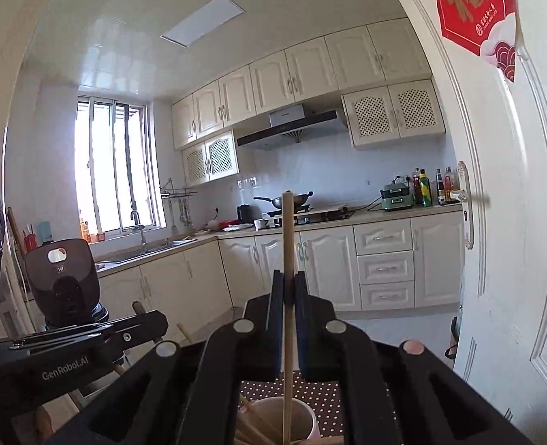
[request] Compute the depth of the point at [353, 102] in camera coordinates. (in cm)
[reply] The depth is 171.0 centimetres.
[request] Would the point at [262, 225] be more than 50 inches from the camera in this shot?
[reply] Yes.
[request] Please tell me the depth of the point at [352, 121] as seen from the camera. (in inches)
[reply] It's about 68.9 inches away.
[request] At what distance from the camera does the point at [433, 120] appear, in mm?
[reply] 1458 millimetres.
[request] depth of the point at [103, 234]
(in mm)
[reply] I'd say 1762 millimetres.
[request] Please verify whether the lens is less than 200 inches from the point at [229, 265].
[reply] Yes.
